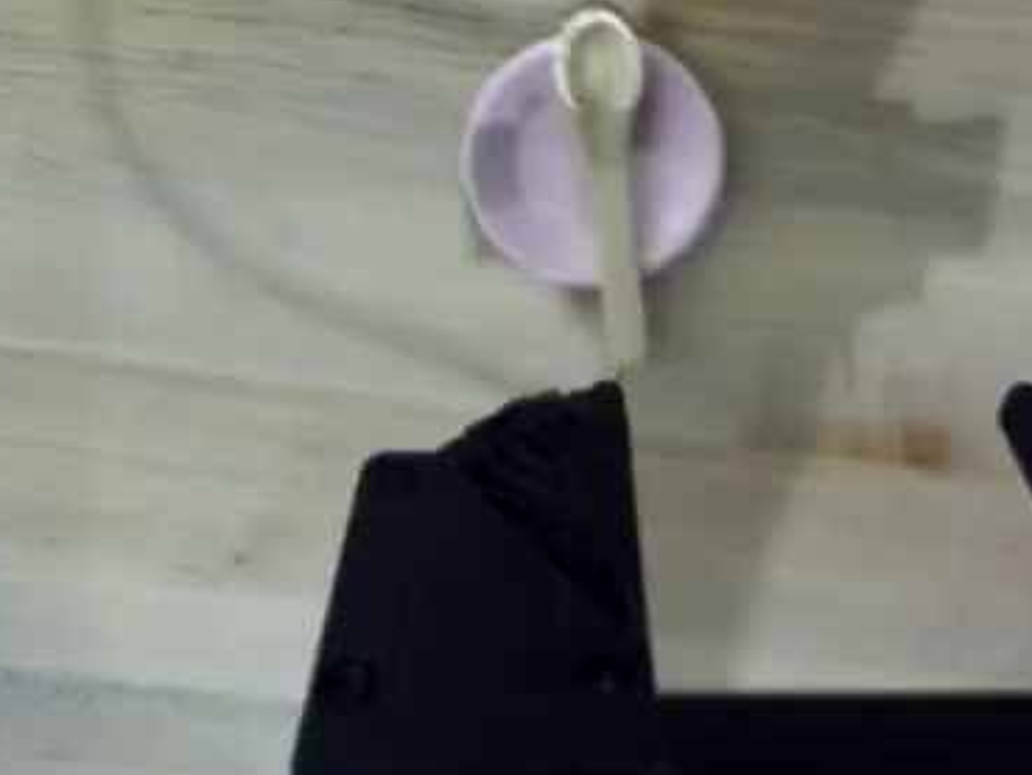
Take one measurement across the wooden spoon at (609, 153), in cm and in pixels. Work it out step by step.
True span ≈ 10.9 cm
Endpoints: (591, 6), (636, 362)
Span in the image = √((636 - 591)² + (362 - 6)²) = 359 px
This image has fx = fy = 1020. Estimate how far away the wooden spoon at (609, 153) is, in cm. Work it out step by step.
Distance from the camera = focal length × true span / span in the image = 1020 × 10.9 / 359 = 31.0 cm
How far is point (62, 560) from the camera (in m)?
0.375
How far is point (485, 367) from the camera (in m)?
0.349
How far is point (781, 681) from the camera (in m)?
0.405
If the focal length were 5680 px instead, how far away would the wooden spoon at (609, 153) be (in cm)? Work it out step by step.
Distance from the camera = focal length × true span / span in the image = 5680 × 10.9 / 359 = 172.5 cm
